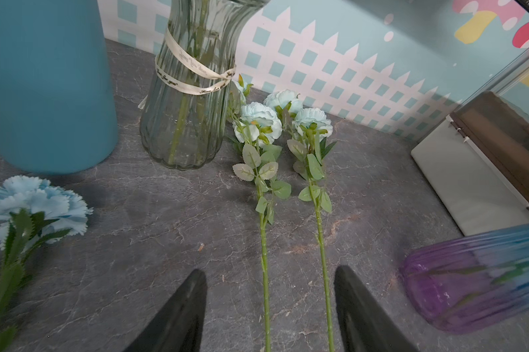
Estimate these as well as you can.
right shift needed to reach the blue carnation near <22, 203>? No
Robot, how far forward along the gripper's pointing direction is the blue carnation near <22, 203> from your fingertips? About 6.8 cm, forward only.
